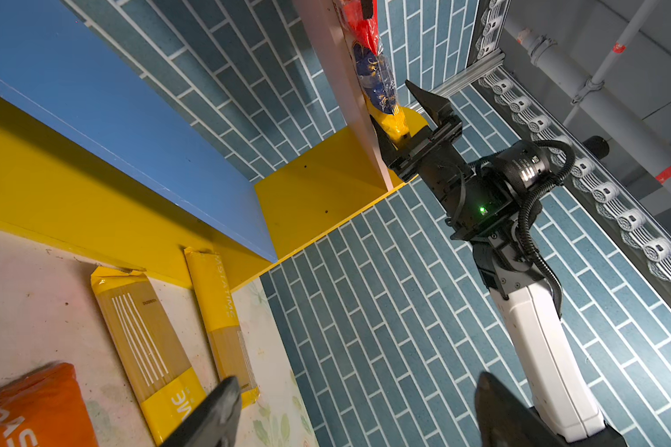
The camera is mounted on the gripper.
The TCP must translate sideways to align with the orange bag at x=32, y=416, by 25.0 cm left.
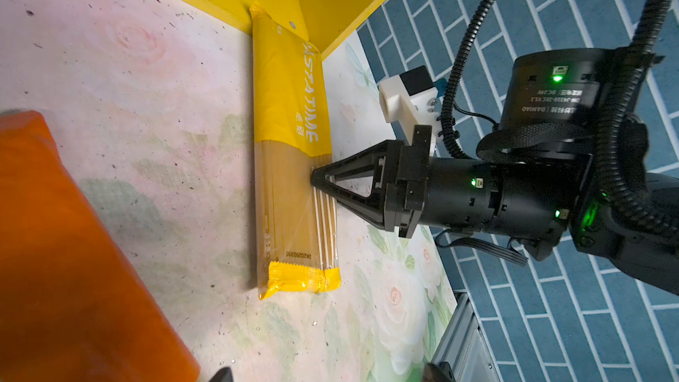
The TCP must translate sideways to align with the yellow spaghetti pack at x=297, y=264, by 2.0 cm left.
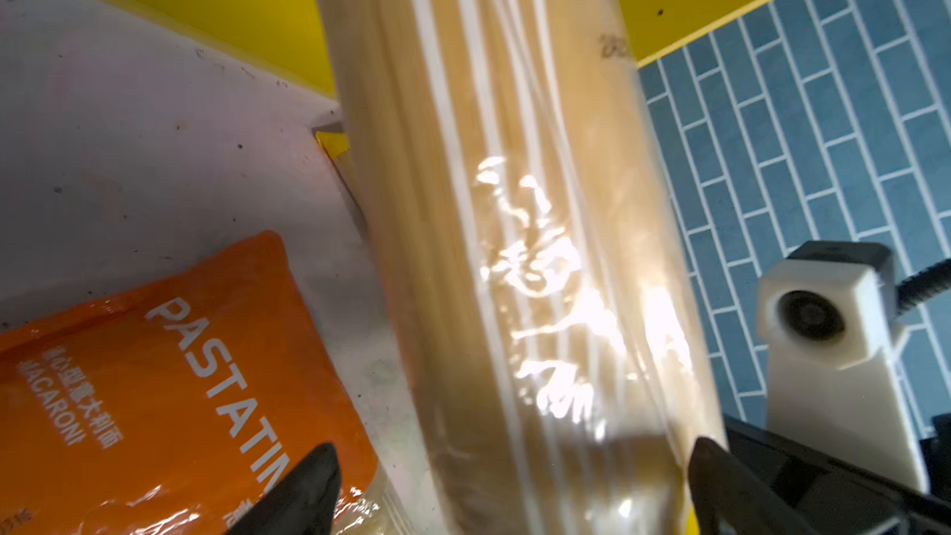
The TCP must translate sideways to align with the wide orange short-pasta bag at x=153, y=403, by 15.3 cm left.
